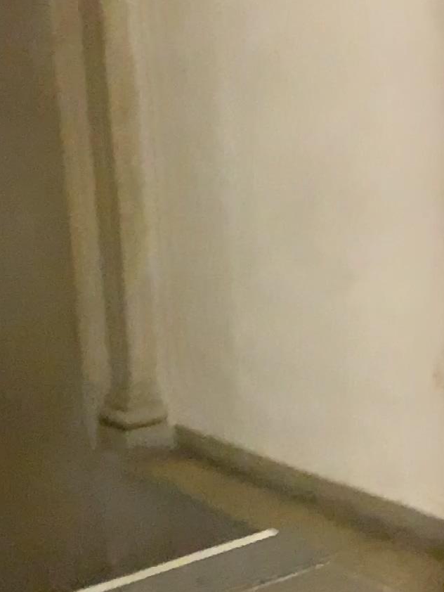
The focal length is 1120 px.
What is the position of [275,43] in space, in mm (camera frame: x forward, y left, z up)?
(4001, -189, 900)

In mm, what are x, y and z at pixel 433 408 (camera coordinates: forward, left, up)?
(3553, -665, -353)

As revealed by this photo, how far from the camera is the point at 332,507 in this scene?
4.08m

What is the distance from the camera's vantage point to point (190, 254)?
469 cm

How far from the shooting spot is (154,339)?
488 cm

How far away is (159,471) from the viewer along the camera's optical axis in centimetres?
474

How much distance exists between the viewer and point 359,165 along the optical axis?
372 cm

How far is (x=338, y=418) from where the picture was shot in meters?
3.98

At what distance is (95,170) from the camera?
4.89m

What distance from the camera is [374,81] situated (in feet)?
11.8

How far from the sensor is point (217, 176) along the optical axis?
4428mm
